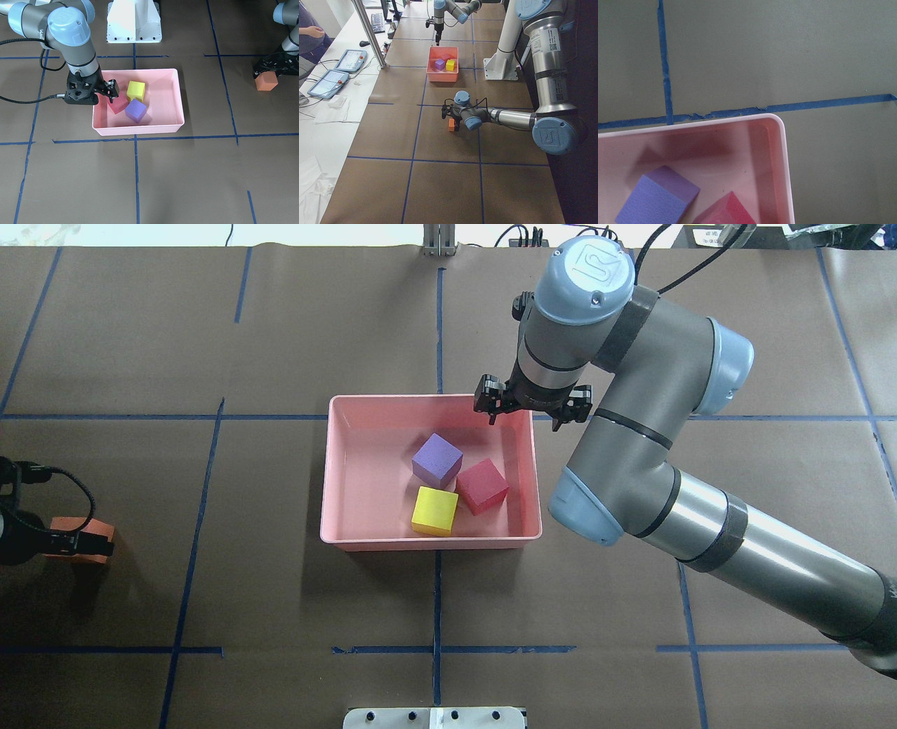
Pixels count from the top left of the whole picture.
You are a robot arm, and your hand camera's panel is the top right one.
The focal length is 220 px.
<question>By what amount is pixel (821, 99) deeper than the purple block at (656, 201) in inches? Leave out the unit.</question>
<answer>2.3</answer>
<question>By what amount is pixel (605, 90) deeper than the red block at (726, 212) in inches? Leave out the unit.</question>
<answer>3.1</answer>
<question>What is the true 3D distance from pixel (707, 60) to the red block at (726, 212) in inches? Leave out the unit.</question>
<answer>7.9</answer>
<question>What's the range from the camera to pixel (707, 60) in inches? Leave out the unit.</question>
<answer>12.2</answer>
